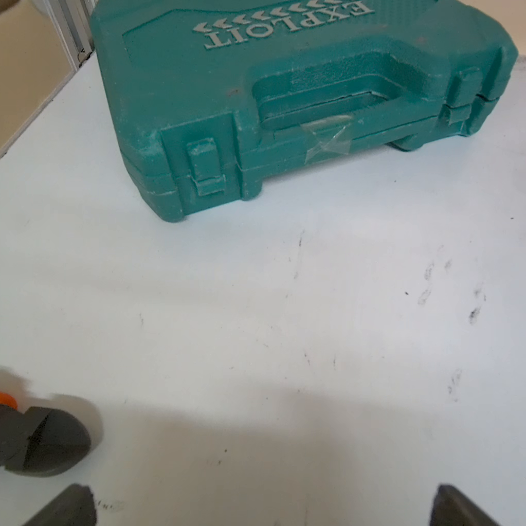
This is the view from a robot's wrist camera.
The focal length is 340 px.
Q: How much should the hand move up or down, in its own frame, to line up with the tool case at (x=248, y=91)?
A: 0.102 m up
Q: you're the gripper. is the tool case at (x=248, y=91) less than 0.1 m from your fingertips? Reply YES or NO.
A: NO
